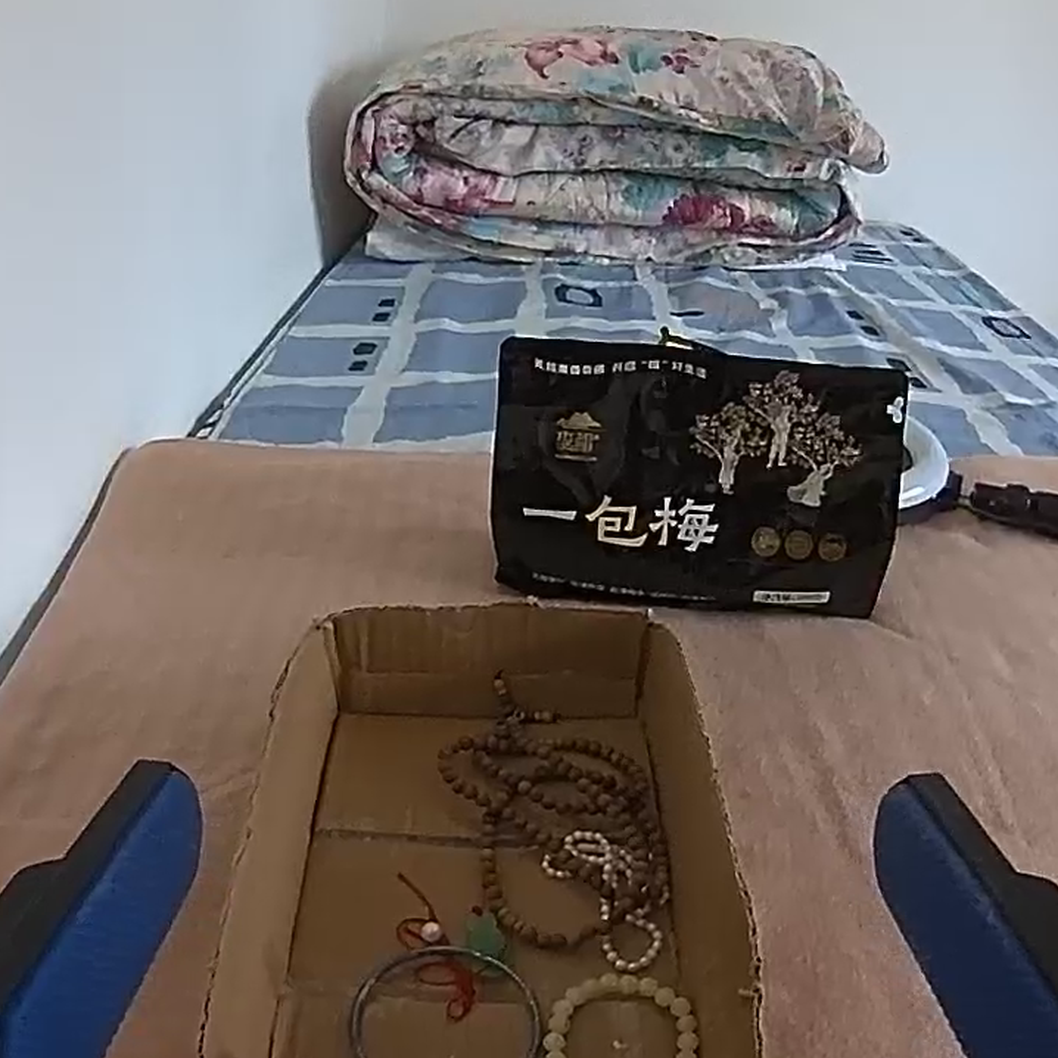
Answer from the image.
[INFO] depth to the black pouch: 51.4 cm
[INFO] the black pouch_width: 15.2 cm
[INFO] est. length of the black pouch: 23.7 cm
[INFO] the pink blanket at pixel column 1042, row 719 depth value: 44.4 cm
